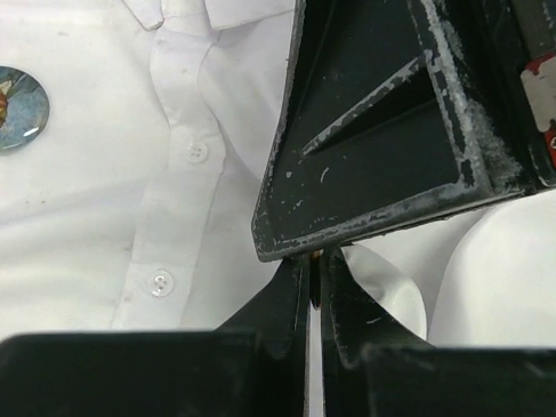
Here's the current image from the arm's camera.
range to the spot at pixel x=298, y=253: 116 millimeters.
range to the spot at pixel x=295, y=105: 111 millimeters.
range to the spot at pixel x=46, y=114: 218 millimeters.
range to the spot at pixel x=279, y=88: 215 millimeters.
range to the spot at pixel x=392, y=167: 89 millimeters.
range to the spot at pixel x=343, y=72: 99 millimeters.
